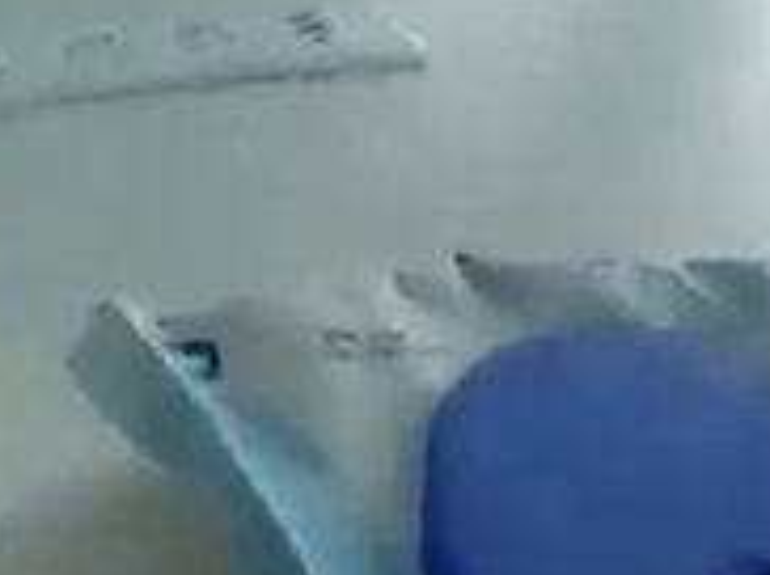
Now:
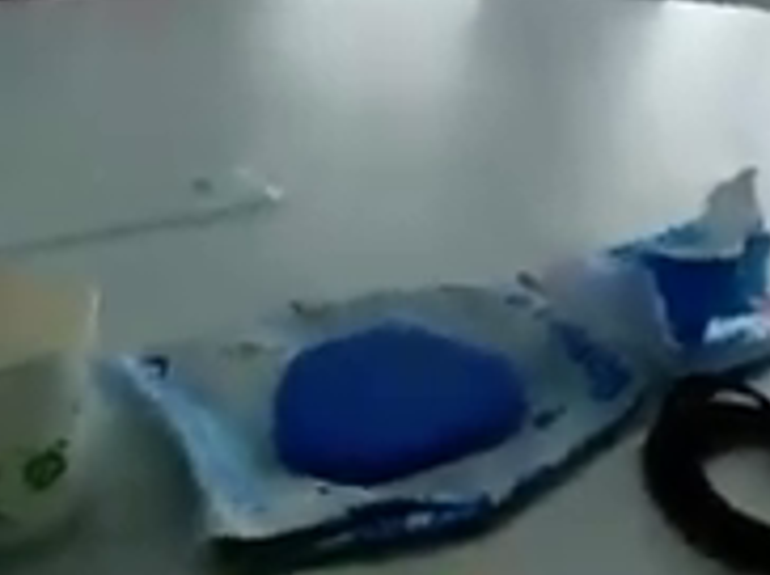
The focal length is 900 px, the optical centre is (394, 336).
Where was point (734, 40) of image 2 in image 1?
out of view
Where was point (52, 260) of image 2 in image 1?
[26, 141]
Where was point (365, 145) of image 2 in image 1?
out of view
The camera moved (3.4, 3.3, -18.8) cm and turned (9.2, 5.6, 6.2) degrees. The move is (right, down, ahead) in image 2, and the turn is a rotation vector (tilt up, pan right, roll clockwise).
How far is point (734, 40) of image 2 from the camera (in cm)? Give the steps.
Match in image 1: out of view, so can't triangulate
Depth ≈ 99.4 cm
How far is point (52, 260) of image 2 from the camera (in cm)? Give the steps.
Match in image 1: (26, 141)
Lens distortion: too large to triangulate
Depth ≈ 43.8 cm
